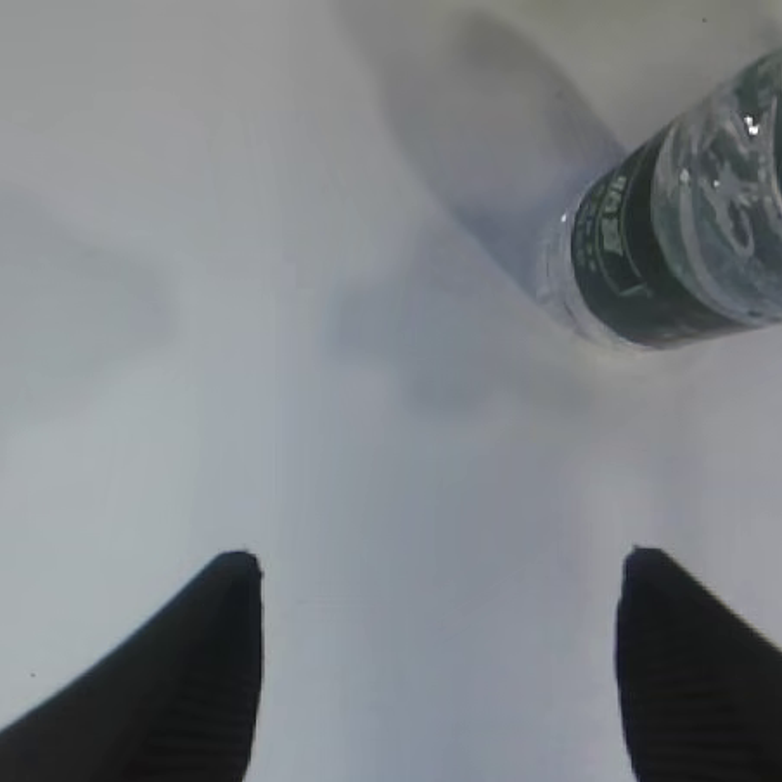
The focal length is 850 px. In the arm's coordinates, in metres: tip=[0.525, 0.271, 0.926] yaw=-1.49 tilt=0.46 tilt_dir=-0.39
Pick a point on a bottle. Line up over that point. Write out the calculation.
Bottle: pixel (770, 191)
Where the gripper would land: (328, 507)
Error right in the picture ~ 0.075 m
Error up in the picture ~ 0.074 m
Picture right, in the arm's axes = (cos(yaw), sin(yaw)) = (cos(-1.49), sin(-1.49)) = (0.081, -0.997)
Picture up, in the arm's axes = (-sin(yaw), cos(yaw)) = (0.997, 0.081)
Move = error right * picture right + error up * picture up = 0.075 * (0.081, -0.997) + 0.074 * (0.997, 0.081) = (0.080, -0.069) m
New position = tip + move = (0.525, 0.271) + (0.080, -0.069) = (0.605, 0.202) m
Distance to move = sqrt(0.080**2 + (-0.069)**2) = 0.106 m
Lined up already (within 0.02 m)? 0.106 >= 0.02, so no
